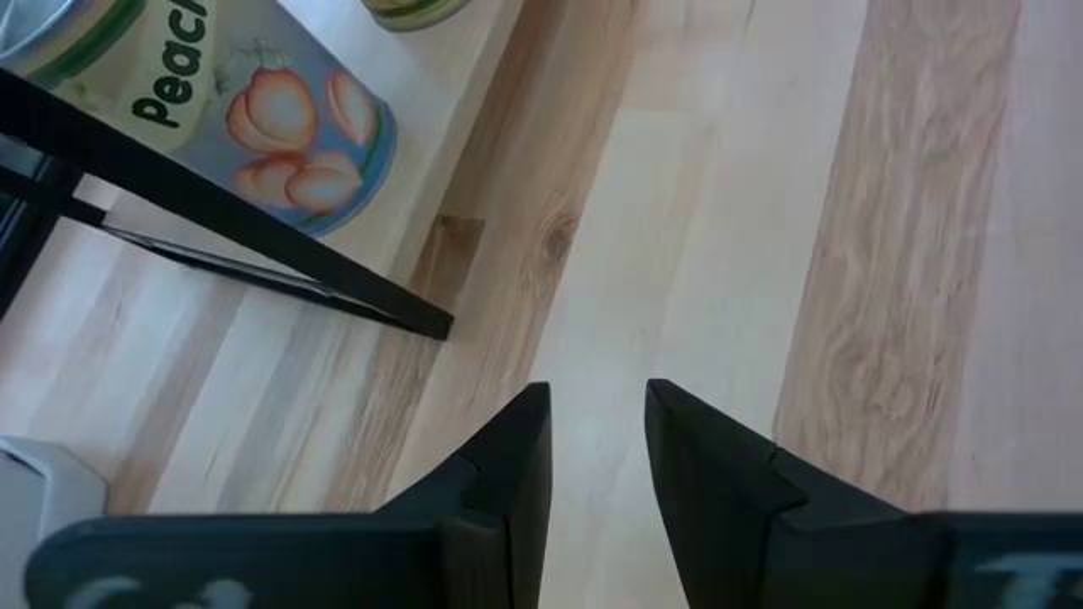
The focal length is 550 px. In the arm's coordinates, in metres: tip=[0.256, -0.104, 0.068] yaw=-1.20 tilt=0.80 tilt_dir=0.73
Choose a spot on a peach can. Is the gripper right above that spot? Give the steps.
Peach can: pixel (208, 76)
Where the gripper would land: (664, 455)
Offset right in the image ~ -0.097 m
Offset up in the image ~ 0.092 m
Image right, in the arm's axes = (cos(yaw), sin(yaw)) = (cos(-1.20), sin(-1.20)) = (0.362, -0.932)
Image up, in the arm's axes = (-sin(yaw), cos(yaw)) = (0.932, 0.362)
Move = offset right * image right + offset up * image up = -0.097 * (0.362, -0.932) + 0.092 * (0.932, 0.362) = (0.051, 0.124) m
New position = tip + move = (0.256, -0.104) + (0.051, 0.124) = (0.307, 0.020) m
Distance to move = sqrt(0.051**2 + 0.124**2) = 0.134 m
Lined up (within 0.02 m)? 0.134 >= 0.02, so no
